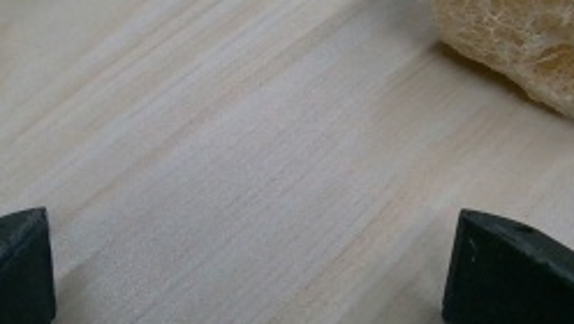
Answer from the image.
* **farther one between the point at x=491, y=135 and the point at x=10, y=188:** The point at x=491, y=135.
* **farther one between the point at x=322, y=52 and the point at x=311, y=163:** The point at x=322, y=52.
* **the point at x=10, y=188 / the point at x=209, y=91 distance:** 5.5 centimeters.
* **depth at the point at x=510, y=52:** 13.0 centimeters.
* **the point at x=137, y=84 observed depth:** 13.1 centimeters.
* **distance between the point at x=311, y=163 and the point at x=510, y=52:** 5.3 centimeters.
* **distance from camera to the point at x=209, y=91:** 13.2 centimeters.
